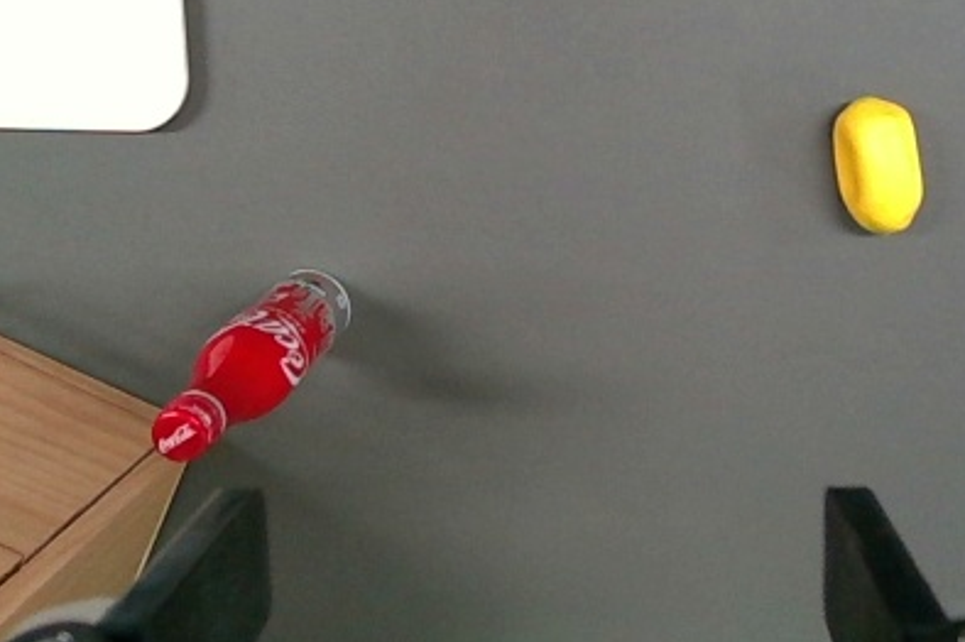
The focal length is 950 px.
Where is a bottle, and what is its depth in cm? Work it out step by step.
Position in the image: (253, 363)
Edges: (215, 333), (283, 400)
Span in the image = √((283 - 215)² + (400 - 333)²) = 95 px
Real span ≈ 5.2 cm
Distance = focal length · real span / span in the image = 950 · 5.2 / 95 = 52.0 cm
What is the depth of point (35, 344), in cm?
63.0
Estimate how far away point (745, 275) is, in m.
0.606
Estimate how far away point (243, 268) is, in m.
0.615
